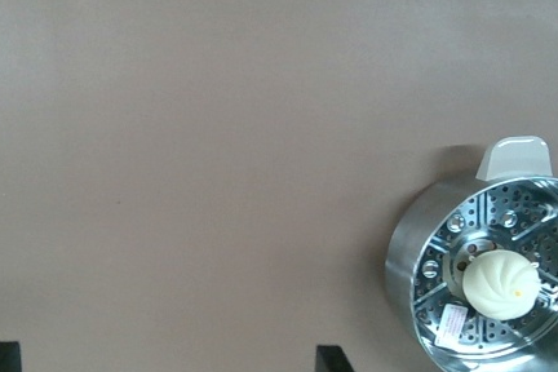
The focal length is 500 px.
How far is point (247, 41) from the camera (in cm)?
54.8
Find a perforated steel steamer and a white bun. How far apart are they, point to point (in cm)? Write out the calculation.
Perforated steel steamer: at (410, 289), depth: about 52.4 cm
White bun: at (503, 282), depth: about 54.8 cm
Offset in the image plane: about 11.4 cm
Depth offset = 54.8 - 52.4 = 2.4 cm
Distance = sqrt(offset in the image plane^2 + depth offset^2) = sqrt(11.4^2 + 2.4^2) = 11.6 cm
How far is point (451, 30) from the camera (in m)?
0.548
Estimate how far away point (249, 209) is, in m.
0.579
